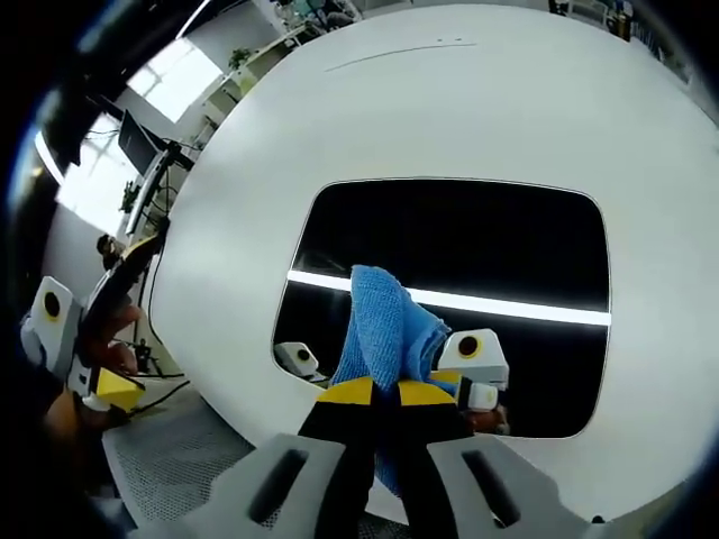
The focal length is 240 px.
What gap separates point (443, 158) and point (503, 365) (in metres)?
0.156

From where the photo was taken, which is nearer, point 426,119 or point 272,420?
point 272,420

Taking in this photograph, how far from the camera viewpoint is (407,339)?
111 millimetres

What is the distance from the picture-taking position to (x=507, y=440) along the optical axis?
0.093 meters

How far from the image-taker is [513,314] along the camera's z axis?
0.376 feet

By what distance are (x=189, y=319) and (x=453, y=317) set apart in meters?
0.326

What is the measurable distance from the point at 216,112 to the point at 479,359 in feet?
15.900

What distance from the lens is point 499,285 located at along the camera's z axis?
123 millimetres

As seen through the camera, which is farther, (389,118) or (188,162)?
(188,162)

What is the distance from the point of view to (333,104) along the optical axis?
26.6cm

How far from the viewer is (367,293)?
121 mm

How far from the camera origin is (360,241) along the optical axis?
0.168 m

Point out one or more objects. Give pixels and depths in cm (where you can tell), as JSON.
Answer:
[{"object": "blue cleaning cloth", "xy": [387, 326], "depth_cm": 11.1}, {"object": "dark mirror", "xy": [472, 257]}]

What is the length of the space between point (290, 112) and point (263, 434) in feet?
1.460

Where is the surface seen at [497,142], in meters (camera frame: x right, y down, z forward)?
(0.103, -0.109, 0.155)

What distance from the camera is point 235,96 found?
2.607 metres

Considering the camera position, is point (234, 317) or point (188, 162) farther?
point (188, 162)

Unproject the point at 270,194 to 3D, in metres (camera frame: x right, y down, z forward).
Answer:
(-0.119, -0.091, 0.243)
